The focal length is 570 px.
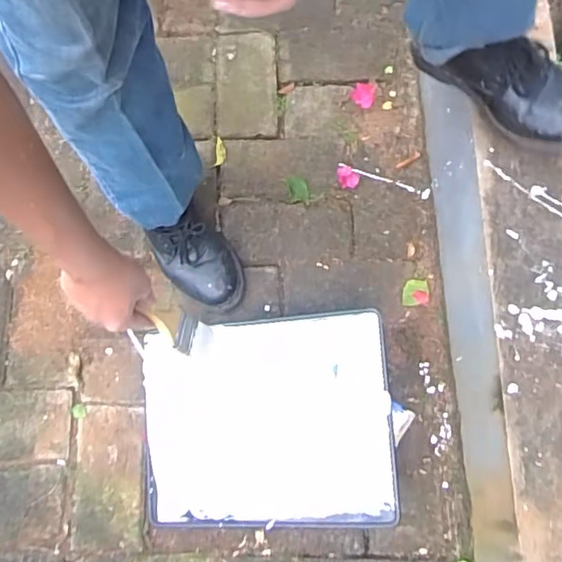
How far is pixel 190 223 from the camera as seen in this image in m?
0.826

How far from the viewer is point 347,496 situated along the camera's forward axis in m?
0.767

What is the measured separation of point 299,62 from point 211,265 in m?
0.410

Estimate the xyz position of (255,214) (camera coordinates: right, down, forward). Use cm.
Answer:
(-4.1, -10.7, 91.9)

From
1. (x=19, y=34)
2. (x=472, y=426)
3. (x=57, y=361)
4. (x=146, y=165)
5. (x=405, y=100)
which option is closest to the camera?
(x=19, y=34)

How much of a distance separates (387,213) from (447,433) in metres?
0.353

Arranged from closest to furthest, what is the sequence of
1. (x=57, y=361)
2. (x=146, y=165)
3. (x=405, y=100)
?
1. (x=146, y=165)
2. (x=57, y=361)
3. (x=405, y=100)

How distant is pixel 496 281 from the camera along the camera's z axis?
70.2 centimetres

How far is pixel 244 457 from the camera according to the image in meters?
0.805

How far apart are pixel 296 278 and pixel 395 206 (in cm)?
20.5

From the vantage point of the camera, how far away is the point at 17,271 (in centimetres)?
91.8

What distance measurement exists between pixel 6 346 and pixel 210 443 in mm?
356

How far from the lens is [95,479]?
832mm

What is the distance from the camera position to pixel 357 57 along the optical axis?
100.8 cm

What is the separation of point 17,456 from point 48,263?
29.8 cm

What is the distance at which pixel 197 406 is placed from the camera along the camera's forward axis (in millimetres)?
830

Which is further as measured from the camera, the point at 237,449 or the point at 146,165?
the point at 237,449

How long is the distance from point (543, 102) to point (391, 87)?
35.3 centimetres

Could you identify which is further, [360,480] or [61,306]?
[61,306]

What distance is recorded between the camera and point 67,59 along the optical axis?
498 mm

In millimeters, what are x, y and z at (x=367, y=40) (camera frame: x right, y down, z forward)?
(154, -430, 1019)

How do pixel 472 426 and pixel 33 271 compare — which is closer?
pixel 472 426

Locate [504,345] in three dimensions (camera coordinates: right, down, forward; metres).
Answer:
(0.267, 0.077, 0.683)
